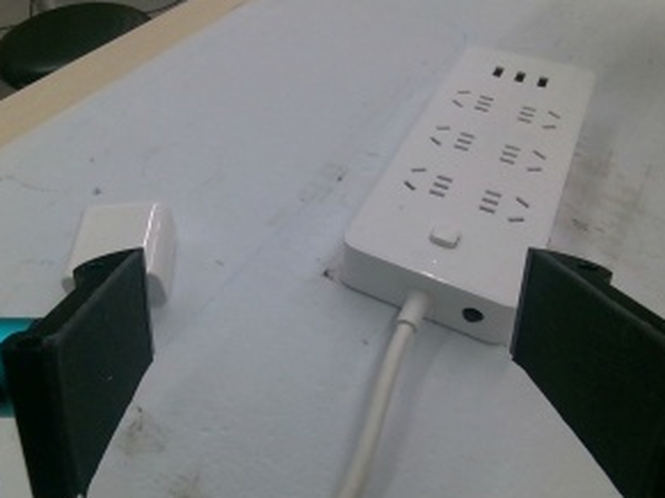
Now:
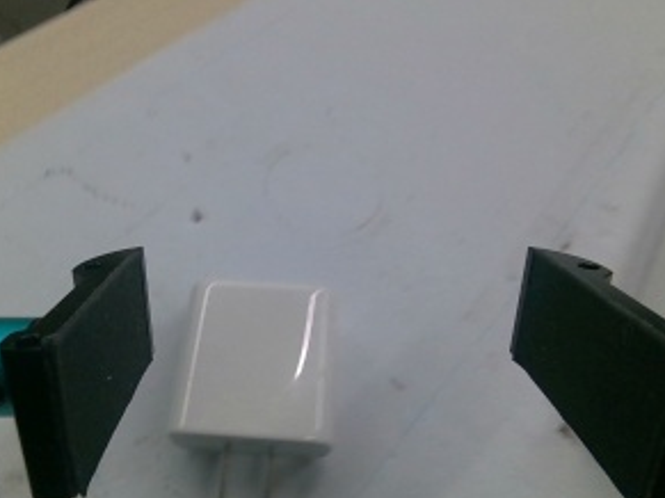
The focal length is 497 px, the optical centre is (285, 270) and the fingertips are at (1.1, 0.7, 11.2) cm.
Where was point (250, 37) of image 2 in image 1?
[140, 89]
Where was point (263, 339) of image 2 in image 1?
[125, 235]
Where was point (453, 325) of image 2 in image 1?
[260, 228]
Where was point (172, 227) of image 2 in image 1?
[80, 199]
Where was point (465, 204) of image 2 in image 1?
[275, 164]
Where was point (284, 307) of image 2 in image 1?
[136, 214]
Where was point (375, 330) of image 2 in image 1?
[208, 236]
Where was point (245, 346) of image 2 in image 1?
[113, 239]
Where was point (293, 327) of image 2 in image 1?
[144, 229]
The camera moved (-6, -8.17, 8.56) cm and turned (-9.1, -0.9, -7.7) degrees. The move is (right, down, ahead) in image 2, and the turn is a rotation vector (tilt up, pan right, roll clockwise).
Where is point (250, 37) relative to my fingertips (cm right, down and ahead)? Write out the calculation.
Match in image 1: (140, 89)
Lens distortion: small
Without the rotation = (140, 89) rotated by (9.1, 0.9, 7.7) degrees = (170, -25)
Shift in x = 170 − 250 = -80 px
Pixels from centre = 170 − 285 = -115 px
Depth = (focal length × move right − pixels from centre × move ahead) ÷ shift = (497 × (-6) − (-115) × 8.56) ÷ (-80) = (-2982 − (-984.4)) ÷ (-80) = -1997.6 ÷ (-80) = 25.0 cm
Right of the camera = (x − centre x) × depth ÷ focal length = (250 − 285) × 25.0 ÷ 497 = -1.8 cm
Down from the camera = (y − centre y) × depth ÷ focal length = (37 − 270) × 25.0 ÷ 497 = -11.7 cm
Offset = (right, down, depth) − fingertips = (-1.8, -11.7, 25.0) − (1.1, 0.7, 11.2) = (-2.9, -12.4, 13.8) cm
Between the fingers? no
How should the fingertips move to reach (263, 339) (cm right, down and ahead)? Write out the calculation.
Match in image 1: (125, 235)
Lens distortion: small
Without the rotation = (125, 235) rotated by (9.1, 0.9, 7.7) degrees = (141, 133)
Shift in y = 133 − 339 = -206 px
Pixels from centre = 133 − 270 = -137 px
Depth = (focal length × move down − pixels from centre × move ahead) ÷ shift = (497 × (-8.17) − (-137) × 8.56) ÷ (-206) = (-4060.49 − (-1172.72)) ÷ (-206) = -2887.77 ÷ (-206) = 14.0 cm
Right of the camera = (x − centre x) × depth ÷ focal length = (263 − 285) × 14.0 ÷ 497 = -0.6 cm
Down from the camera = (y − centre y) × depth ÷ focal length = (339 − 270) × 14.0 ÷ 497 = 1.9 cm
Offset = (right, down, depth) − fingertips = (-0.6, 1.9, 14.0) − (1.1, 0.7, 11.2) = (-1.7, 1.2, 2.8) cm
Between the fingers? no
